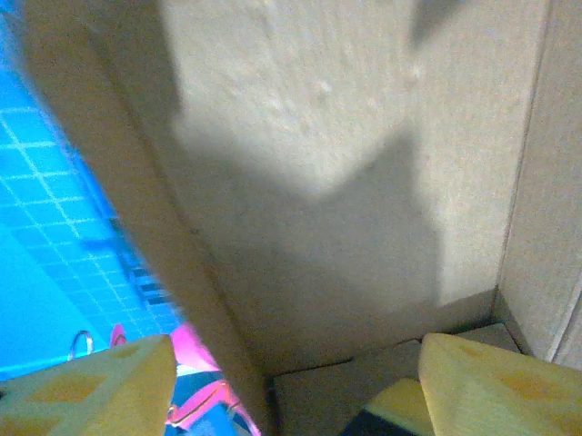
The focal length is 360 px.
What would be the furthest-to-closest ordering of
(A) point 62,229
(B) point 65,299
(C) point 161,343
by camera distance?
(B) point 65,299
(A) point 62,229
(C) point 161,343

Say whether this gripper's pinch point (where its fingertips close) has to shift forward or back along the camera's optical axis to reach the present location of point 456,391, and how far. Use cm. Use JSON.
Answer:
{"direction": "back", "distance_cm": 1.8}

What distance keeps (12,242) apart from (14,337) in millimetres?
259

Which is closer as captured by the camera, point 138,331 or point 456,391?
point 456,391

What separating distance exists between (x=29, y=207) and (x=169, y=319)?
1.068 feet

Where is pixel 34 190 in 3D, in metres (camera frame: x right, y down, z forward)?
(-0.277, -0.034, 0.378)

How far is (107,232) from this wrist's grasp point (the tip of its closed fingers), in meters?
0.43

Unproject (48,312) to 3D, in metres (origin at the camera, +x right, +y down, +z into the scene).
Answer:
(-0.382, 0.143, 0.552)

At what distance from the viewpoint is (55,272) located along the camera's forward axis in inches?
19.08

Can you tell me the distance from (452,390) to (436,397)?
0.01m

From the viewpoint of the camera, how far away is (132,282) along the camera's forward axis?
21.23 inches

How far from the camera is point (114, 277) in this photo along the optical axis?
520mm

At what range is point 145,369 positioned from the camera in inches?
3.02

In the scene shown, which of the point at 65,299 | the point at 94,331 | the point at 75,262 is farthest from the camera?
the point at 94,331

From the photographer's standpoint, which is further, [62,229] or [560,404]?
[62,229]

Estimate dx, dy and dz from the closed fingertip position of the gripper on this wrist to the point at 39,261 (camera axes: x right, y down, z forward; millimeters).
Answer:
(-332, 17, 368)

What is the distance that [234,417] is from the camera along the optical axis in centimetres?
41.3

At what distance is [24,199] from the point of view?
0.38 meters

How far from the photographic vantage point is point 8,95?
30.1cm

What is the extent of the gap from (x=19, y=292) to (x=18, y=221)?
6.26 inches

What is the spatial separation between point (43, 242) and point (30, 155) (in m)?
0.14

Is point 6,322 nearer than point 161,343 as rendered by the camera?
No

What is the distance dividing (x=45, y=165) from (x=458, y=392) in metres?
0.41

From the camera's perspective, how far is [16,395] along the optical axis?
63 mm

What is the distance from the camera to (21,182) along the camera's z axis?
1.207ft

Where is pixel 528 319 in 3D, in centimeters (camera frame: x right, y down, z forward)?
(12.5, 5.2, 18.6)

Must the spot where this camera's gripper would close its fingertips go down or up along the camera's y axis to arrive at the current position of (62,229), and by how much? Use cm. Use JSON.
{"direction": "up", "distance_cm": 2.5}
